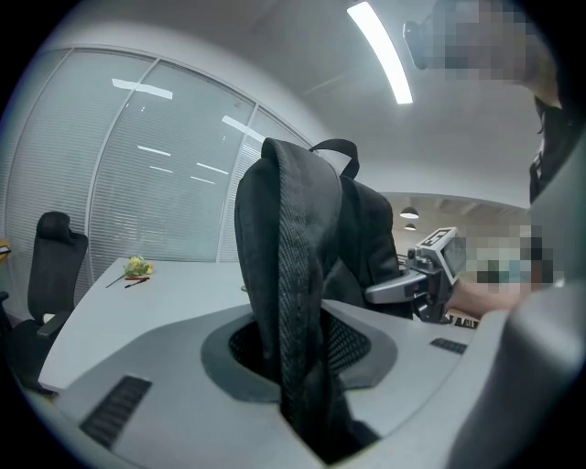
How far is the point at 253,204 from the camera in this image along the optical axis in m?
0.085

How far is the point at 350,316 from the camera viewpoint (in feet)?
0.251

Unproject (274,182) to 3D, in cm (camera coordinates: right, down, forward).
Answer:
(-1.3, -3.4, 8.8)

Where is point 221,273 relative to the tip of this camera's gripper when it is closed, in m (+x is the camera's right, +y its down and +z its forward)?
(-0.541, 0.241, 0.814)

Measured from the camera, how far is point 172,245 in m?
0.858

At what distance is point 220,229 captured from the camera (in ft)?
3.672

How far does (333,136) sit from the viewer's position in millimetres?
2106

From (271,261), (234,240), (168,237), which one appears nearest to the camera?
(271,261)

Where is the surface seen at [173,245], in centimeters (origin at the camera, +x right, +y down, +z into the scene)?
(-92.5, 9.7, 86.3)

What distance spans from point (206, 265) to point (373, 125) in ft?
10.847

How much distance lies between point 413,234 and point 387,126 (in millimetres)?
4906

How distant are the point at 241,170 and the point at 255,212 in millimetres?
1298

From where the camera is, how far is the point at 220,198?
1.081 m

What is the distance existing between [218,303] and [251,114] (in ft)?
5.336

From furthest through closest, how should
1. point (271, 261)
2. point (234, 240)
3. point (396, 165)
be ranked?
point (396, 165)
point (234, 240)
point (271, 261)

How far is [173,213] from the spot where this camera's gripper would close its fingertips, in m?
1.187

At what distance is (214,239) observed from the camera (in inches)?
43.19

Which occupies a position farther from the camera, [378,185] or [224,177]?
[378,185]

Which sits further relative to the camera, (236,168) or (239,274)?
(236,168)

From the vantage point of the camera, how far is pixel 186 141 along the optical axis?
0.791m

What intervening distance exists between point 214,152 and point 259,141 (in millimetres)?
480

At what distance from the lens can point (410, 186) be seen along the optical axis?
180.0cm

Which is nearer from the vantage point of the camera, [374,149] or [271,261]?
[271,261]

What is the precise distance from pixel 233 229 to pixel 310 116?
6.291 ft

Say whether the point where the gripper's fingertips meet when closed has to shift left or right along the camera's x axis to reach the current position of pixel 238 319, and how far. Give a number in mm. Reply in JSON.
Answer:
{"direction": "left", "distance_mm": 42}

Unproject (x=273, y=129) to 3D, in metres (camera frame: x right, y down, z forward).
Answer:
(-0.228, -1.154, 1.312)

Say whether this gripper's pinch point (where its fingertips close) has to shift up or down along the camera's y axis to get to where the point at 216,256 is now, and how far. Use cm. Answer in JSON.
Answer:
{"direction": "down", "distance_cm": 15.5}
